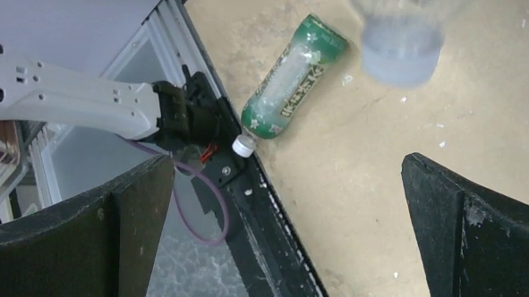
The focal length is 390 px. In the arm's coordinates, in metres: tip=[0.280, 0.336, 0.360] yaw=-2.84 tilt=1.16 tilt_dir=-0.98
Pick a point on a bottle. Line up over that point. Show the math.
Bottle: pixel (316, 46)
Where the gripper would land: (458, 177)
Error right in the image ≈ -0.145 m
Error up in the image ≈ 0.164 m
Image right, in the arm's axes = (cos(yaw), sin(yaw)) = (cos(-2.84), sin(-2.84)) = (-0.955, -0.297)
Image up, in the arm's axes = (-sin(yaw), cos(yaw)) = (0.297, -0.955)
Move = error right · image right + error up · image up = -0.145 · (-0.955, -0.297) + 0.164 · (0.297, -0.955) = (0.187, -0.114) m
Target = tip + move = (0.280, 0.336) + (0.187, -0.114) = (0.467, 0.222) m
Length of the move = √(0.187² + (-0.114)²) = 0.219 m
Already lined up (within 0.02 m)? 0.219 ≥ 0.02, so no
